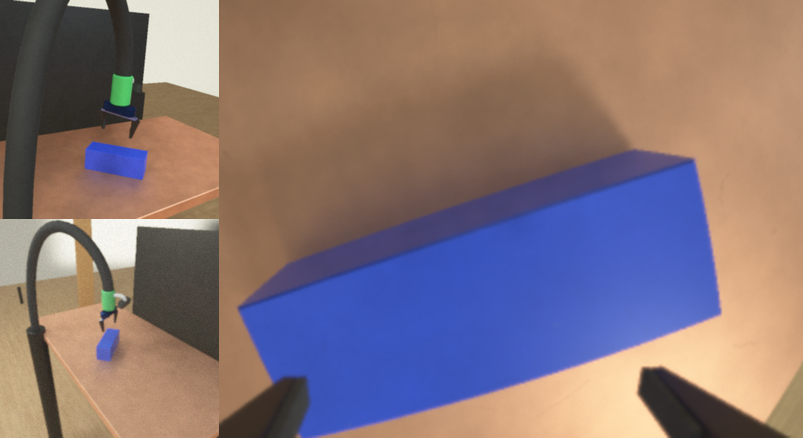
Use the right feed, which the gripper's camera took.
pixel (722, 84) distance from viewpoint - 8 inches
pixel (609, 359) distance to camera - 9 inches
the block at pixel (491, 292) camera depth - 6 inches
